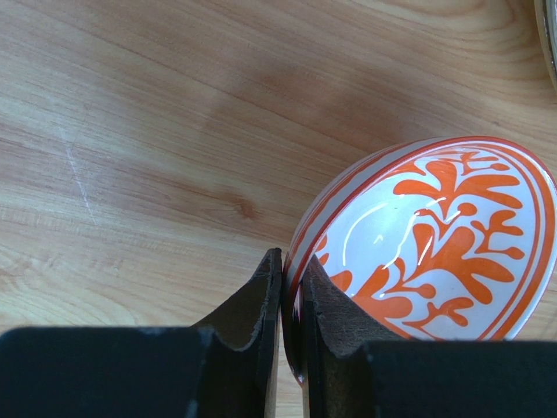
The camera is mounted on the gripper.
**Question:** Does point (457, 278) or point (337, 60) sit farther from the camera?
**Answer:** point (457, 278)

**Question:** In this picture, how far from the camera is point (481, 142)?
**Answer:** 0.130 metres

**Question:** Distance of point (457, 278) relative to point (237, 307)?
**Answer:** 0.127 metres

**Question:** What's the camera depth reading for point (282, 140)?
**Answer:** 0.155 metres

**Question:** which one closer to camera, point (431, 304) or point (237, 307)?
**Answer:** point (237, 307)

